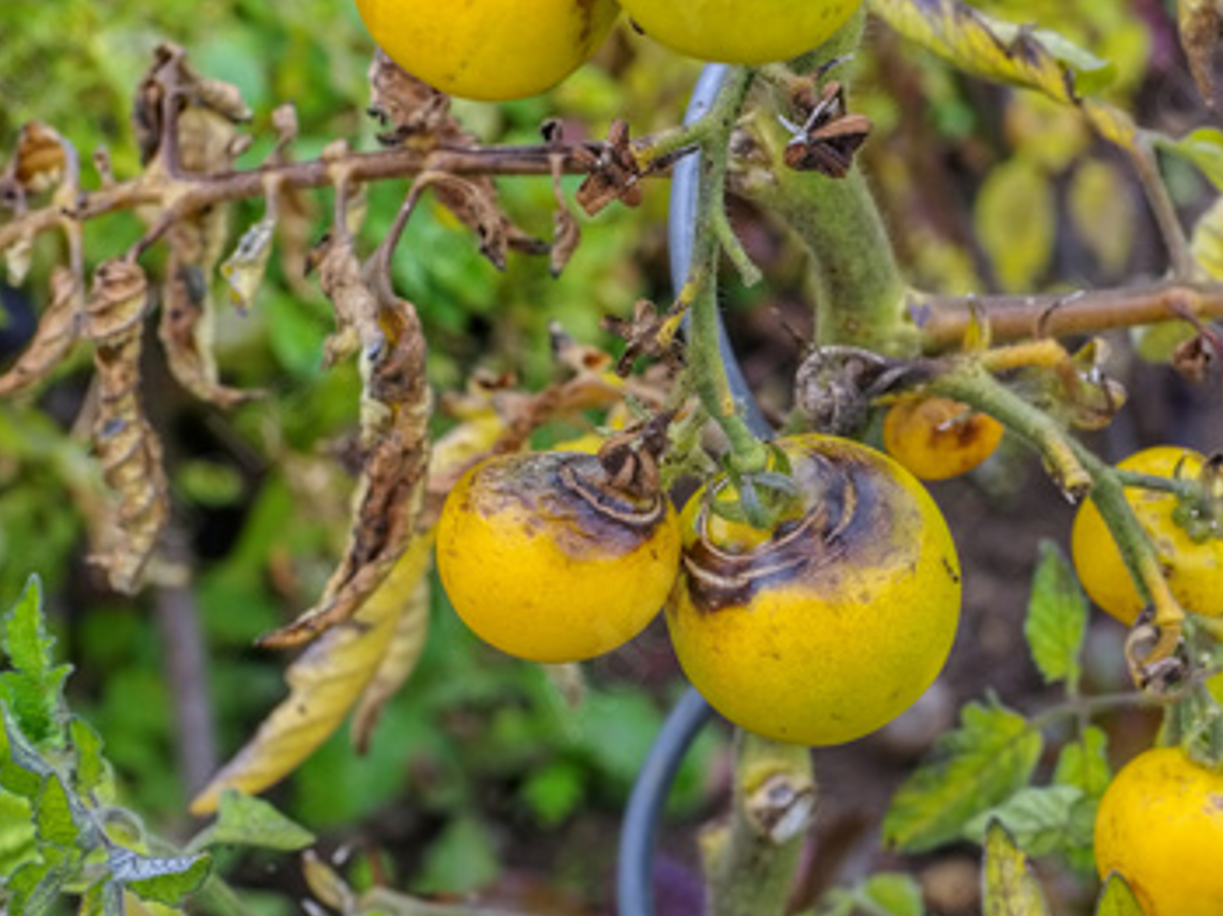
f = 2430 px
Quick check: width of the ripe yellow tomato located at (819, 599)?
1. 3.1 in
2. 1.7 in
2
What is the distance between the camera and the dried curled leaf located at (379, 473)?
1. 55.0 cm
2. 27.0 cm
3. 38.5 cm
3
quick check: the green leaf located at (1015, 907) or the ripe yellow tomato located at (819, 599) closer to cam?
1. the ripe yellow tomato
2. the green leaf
1
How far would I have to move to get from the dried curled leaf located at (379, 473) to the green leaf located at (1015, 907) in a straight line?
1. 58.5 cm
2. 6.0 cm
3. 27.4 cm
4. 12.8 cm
4
